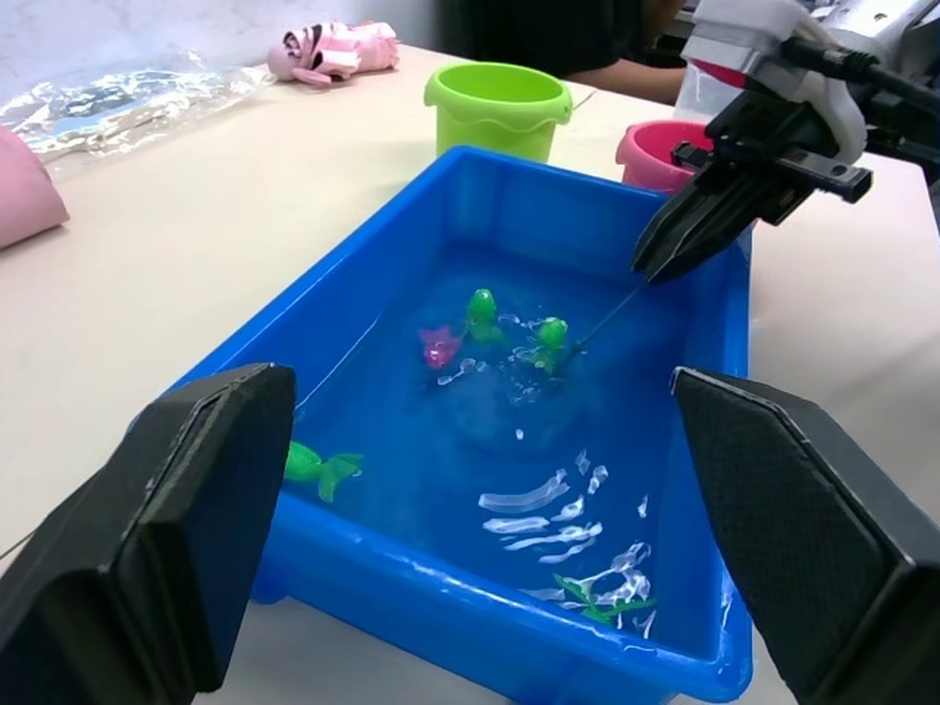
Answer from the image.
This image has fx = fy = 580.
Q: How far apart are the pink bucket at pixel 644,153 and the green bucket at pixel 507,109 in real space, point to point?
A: 11.4 cm
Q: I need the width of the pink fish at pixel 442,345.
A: 2.0 cm
